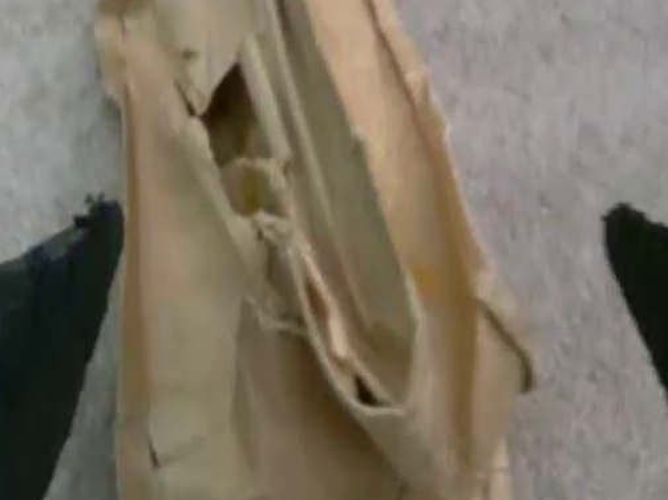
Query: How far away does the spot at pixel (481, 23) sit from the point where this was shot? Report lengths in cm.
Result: 24.9
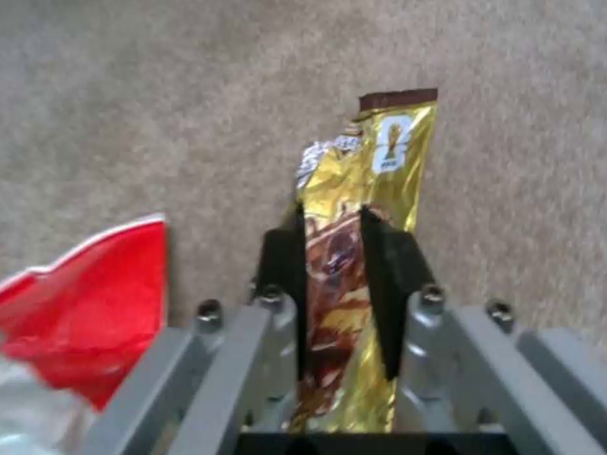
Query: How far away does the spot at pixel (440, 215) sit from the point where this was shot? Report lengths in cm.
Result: 18.6
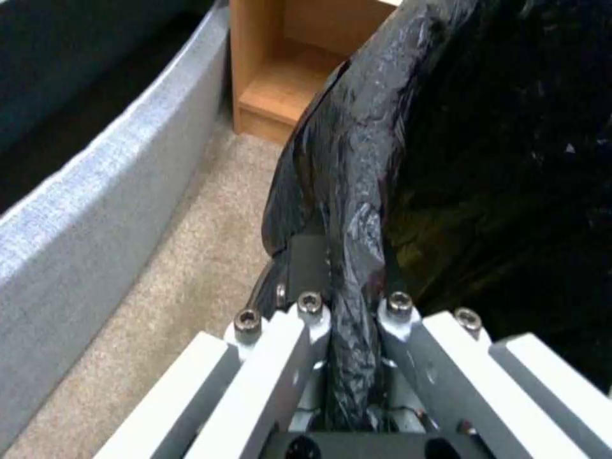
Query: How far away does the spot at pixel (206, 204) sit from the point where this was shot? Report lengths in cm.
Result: 60.3
